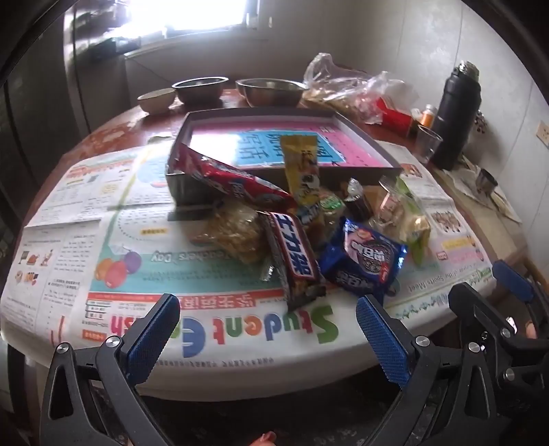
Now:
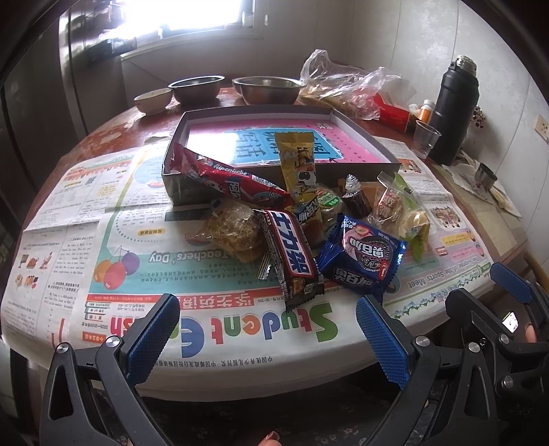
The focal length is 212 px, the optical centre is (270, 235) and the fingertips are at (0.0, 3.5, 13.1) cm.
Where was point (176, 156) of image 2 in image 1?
[180, 157]
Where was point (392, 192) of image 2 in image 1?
[394, 196]
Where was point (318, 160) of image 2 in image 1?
[321, 163]
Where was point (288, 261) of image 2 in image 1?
[291, 263]
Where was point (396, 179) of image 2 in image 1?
[397, 184]
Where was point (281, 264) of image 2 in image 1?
[284, 266]
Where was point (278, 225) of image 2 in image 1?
[281, 228]
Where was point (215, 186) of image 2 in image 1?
[219, 187]
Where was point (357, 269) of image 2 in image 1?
[358, 272]
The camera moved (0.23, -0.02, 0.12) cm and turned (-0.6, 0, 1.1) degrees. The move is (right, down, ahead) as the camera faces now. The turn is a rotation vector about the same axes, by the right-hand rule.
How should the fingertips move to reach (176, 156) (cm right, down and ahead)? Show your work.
In image 1: (180, 157)
Lens distortion: too large to triangulate
Depth by eye ≈ 16.1 cm
Right of the camera ≈ -8.1 cm
Down from the camera ≈ -6.7 cm
Offset = (right, down, depth) - fingertips = (-8.1, -6.7, 16.1) - (0.0, 3.5, 13.1) = (-8.1, -10.2, 3.0) cm
Is that point where the fingertips would close? no
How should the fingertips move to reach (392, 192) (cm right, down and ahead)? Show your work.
In image 1: (394, 196)
Lens distortion: too large to triangulate
Depth by eye ≈ 18.6 cm
Right of the camera ≈ 12.3 cm
Down from the camera ≈ -4.3 cm
Offset = (right, down, depth) - fingertips = (12.3, -4.3, 18.6) - (0.0, 3.5, 13.1) = (12.3, -7.8, 5.5) cm
Is that point where the fingertips would close? no
